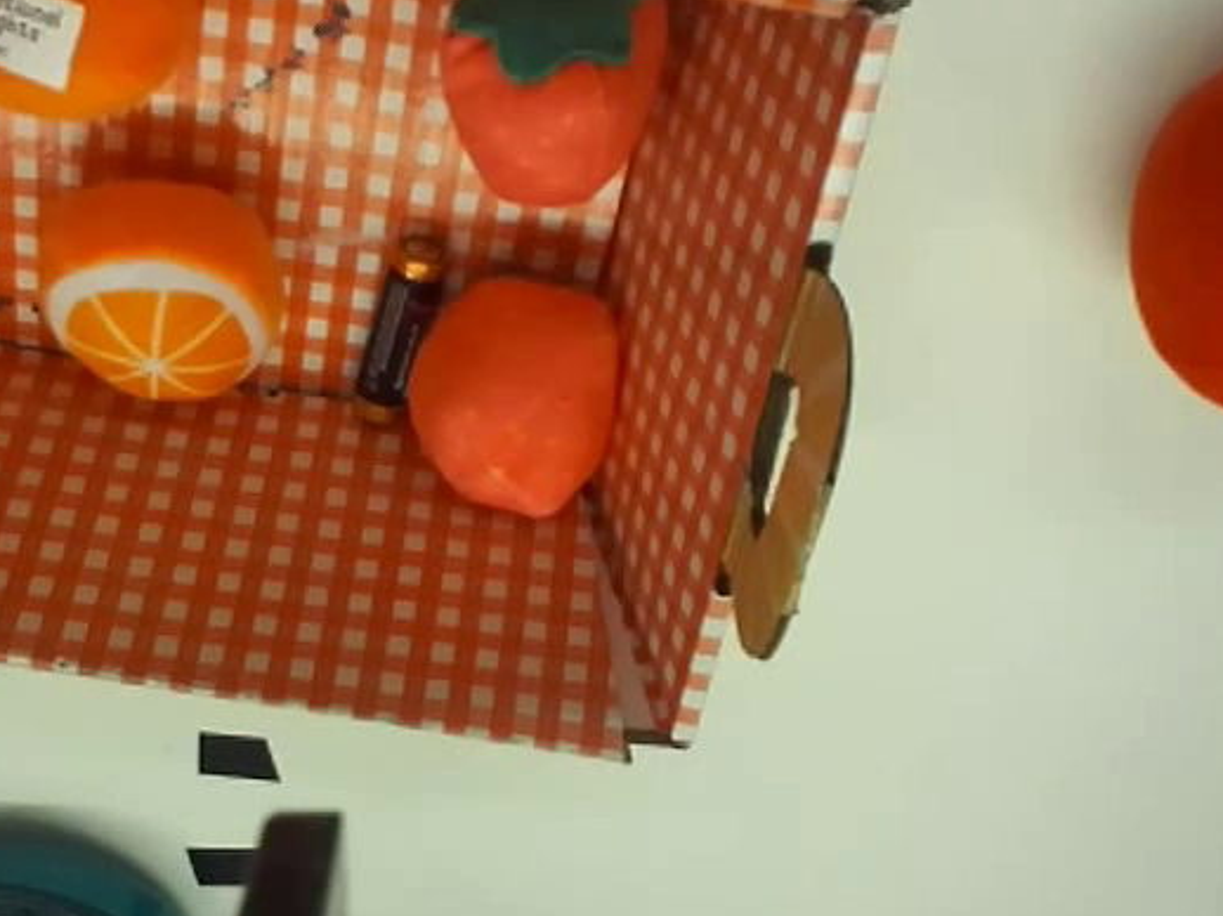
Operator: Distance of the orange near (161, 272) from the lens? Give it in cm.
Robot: 39.0 cm.
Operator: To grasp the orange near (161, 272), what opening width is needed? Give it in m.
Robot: 0.055 m.
